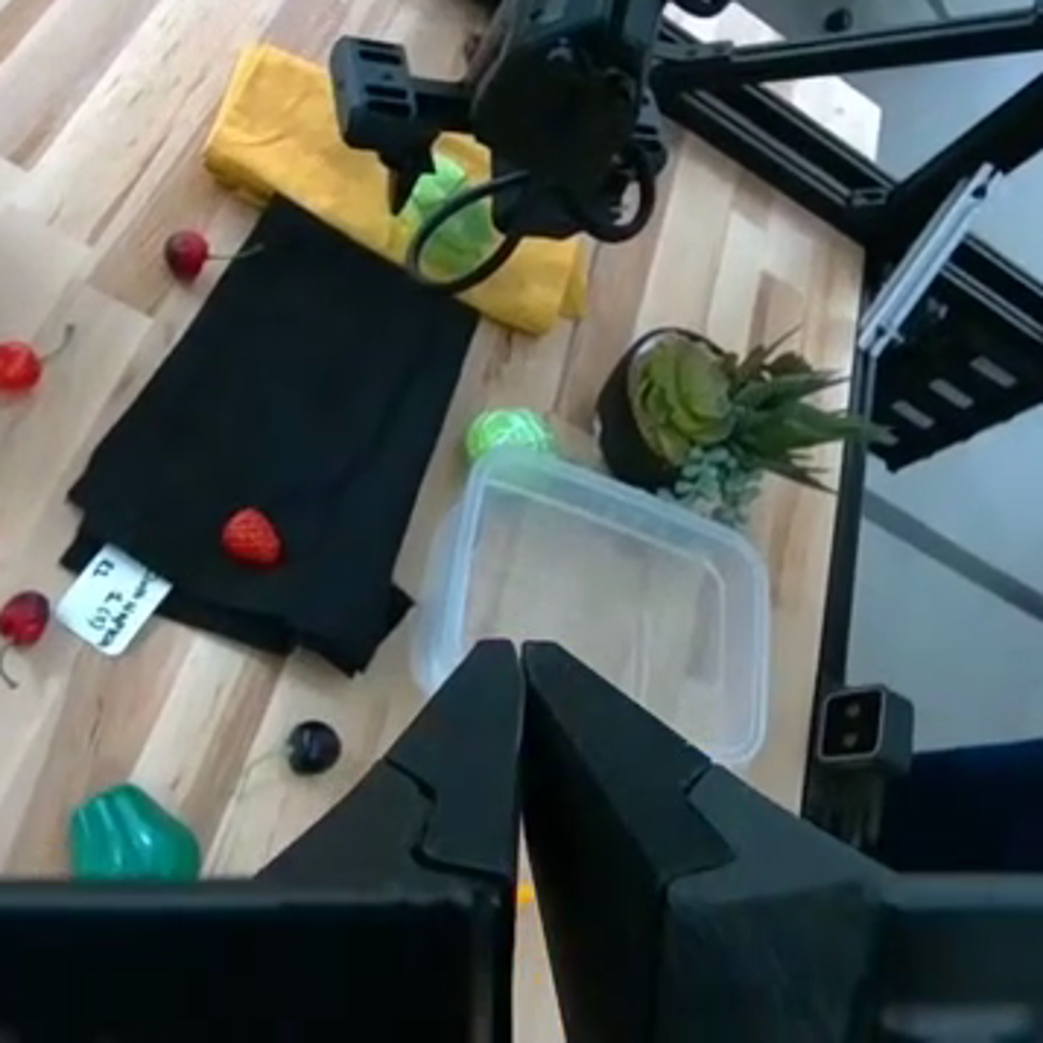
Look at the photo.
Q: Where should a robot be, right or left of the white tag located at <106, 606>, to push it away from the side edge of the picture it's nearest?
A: left
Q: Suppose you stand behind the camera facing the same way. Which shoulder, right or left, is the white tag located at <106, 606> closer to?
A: left
